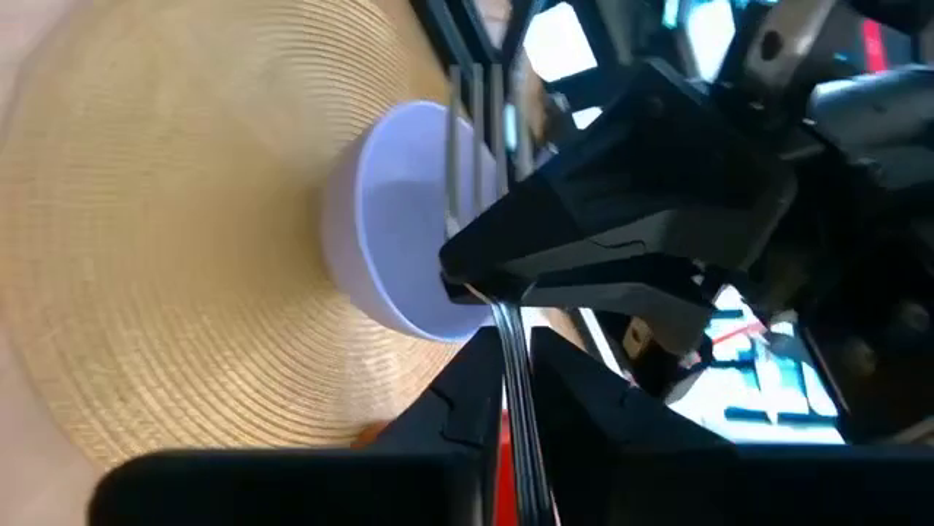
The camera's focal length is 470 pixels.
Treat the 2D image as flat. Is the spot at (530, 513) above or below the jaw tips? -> below
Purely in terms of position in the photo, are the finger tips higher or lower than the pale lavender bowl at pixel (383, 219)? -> lower
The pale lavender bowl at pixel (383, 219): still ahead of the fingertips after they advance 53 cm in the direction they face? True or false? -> false
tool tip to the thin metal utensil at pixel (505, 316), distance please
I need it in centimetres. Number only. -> 0.8
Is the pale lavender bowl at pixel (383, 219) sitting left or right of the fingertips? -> left
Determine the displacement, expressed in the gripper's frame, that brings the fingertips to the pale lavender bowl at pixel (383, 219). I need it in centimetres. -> left 7.9, down 3.4, forward 23.4
